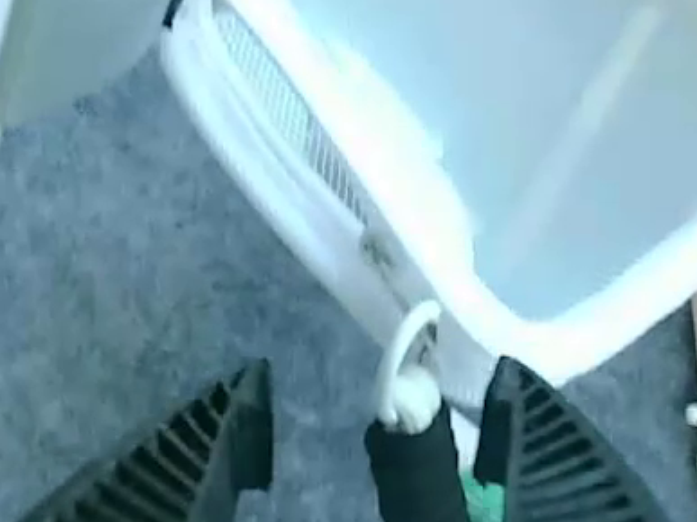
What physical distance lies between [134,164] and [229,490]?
160 mm

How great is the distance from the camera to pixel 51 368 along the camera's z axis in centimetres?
21.7

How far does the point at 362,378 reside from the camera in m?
0.22

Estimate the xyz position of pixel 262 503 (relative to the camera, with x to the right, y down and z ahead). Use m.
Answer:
(-0.021, 0.060, 0.203)

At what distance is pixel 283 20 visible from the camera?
17.4cm

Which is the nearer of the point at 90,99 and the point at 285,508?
the point at 285,508

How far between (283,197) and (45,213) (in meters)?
0.10

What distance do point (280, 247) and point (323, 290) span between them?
19 mm

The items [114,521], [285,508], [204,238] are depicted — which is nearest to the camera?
[114,521]

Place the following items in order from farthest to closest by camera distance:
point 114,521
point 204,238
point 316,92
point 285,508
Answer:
point 204,238, point 285,508, point 316,92, point 114,521

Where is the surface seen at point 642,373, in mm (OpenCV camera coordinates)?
(80, 31, 226)

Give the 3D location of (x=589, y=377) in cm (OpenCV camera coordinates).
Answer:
(6.6, 3.1, 22.4)

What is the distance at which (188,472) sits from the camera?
0.339 ft

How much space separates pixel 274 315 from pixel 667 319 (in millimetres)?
111

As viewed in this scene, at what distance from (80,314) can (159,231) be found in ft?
0.11

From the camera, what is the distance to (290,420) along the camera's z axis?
0.21 meters

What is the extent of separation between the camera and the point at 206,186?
0.817 feet

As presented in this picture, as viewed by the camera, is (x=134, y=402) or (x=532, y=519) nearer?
(x=532, y=519)

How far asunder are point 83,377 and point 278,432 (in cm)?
5.4

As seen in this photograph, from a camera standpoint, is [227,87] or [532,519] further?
[227,87]

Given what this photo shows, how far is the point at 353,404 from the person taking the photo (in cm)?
21.6

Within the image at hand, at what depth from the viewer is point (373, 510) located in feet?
0.67

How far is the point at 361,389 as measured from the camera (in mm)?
219
